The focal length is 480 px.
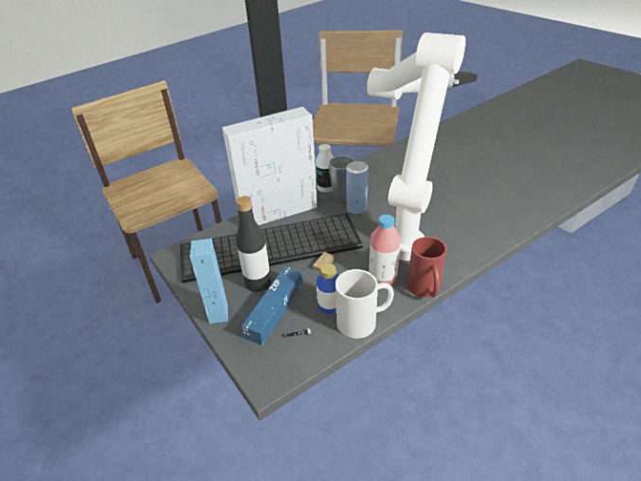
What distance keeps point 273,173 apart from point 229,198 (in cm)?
174.3

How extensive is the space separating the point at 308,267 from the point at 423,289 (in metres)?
0.264

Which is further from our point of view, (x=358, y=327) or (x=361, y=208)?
(x=361, y=208)

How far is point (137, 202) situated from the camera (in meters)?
2.051

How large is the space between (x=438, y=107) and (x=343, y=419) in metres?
1.219

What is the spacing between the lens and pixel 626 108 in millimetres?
1619

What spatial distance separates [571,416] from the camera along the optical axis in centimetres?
174.9

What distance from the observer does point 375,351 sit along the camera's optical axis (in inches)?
77.73

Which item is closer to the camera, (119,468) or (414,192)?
(414,192)

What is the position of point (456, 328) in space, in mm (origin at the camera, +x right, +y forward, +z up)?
(566, 2053, -369)

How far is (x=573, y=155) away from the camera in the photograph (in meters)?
1.424

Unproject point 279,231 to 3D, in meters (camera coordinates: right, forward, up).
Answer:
(-0.102, 1.193, 0.023)

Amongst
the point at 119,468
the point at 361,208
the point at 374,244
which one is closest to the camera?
the point at 374,244

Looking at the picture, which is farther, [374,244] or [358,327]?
[374,244]

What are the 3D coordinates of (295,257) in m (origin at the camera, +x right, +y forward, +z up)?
(-0.060, 1.120, -0.039)

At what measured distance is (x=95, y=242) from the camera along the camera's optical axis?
8.444ft

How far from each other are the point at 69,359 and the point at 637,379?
2.248 metres

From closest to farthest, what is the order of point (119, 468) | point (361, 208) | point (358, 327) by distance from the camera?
1. point (358, 327)
2. point (361, 208)
3. point (119, 468)

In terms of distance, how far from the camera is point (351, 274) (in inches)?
37.09

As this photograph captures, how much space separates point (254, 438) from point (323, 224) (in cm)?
93.5

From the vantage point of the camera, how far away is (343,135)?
7.943 ft

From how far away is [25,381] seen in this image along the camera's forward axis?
1.901m

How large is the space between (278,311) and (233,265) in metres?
0.194
